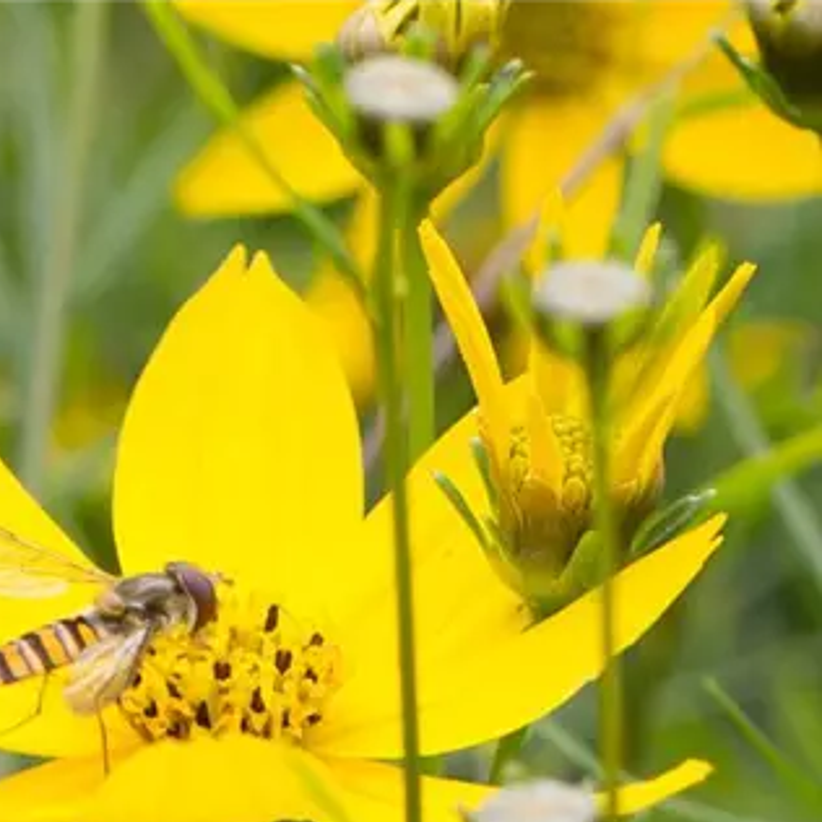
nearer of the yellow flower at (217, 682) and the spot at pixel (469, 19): the spot at pixel (469, 19)
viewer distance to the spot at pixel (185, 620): 0.235 metres
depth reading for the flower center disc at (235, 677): 0.237 metres
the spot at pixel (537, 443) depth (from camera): 0.209 metres
